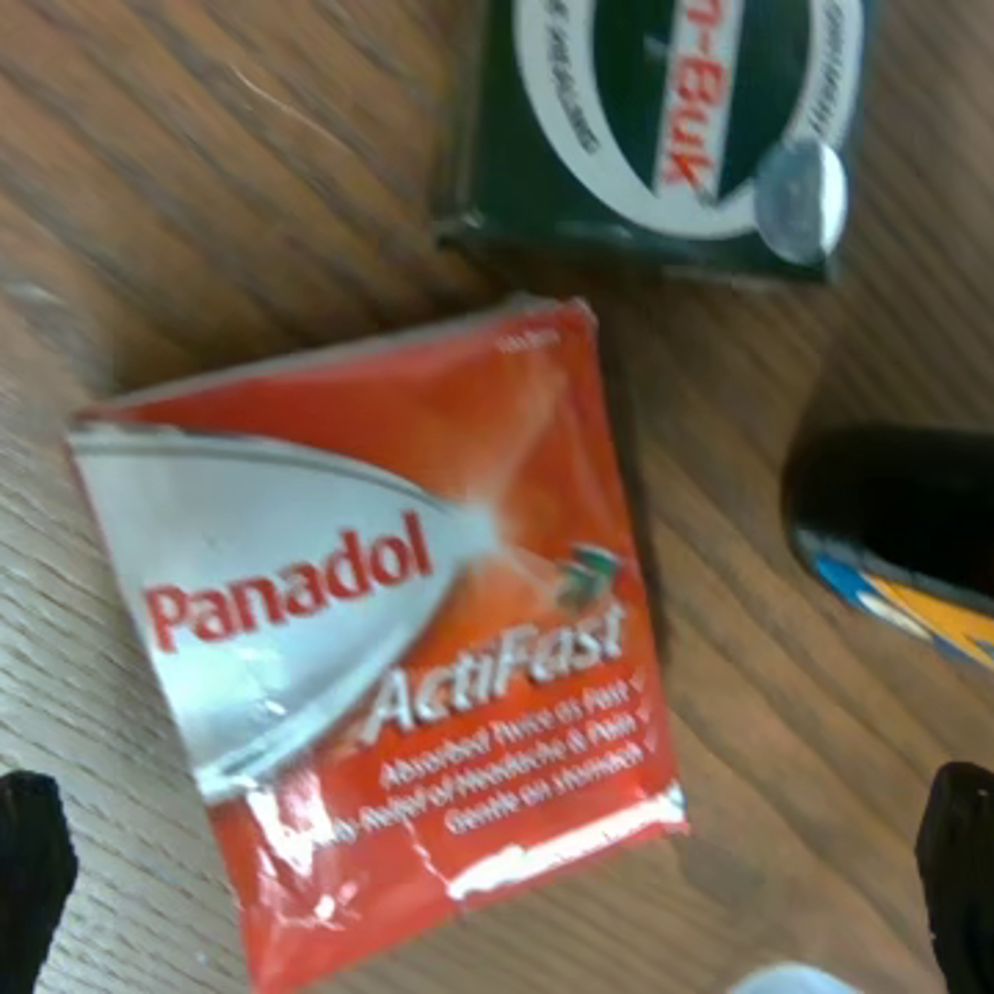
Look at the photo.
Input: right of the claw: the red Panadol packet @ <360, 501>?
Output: no
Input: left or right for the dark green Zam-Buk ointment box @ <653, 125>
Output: Right.
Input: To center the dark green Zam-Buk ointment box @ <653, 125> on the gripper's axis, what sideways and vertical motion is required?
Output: 1.0 inches to the right, then 2.5 inches up.
